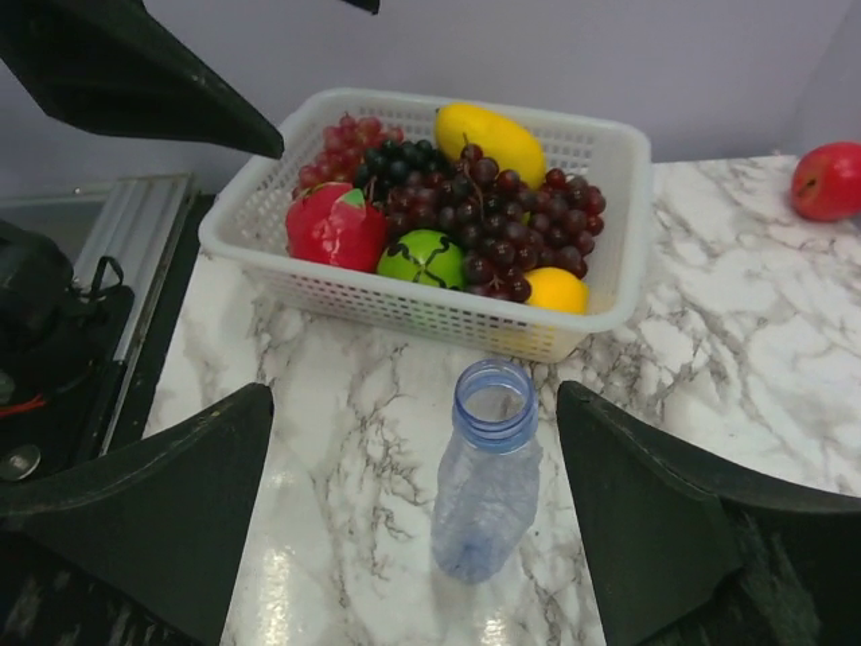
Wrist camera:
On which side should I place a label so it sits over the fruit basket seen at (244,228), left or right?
Left

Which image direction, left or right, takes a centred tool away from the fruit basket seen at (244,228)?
Right

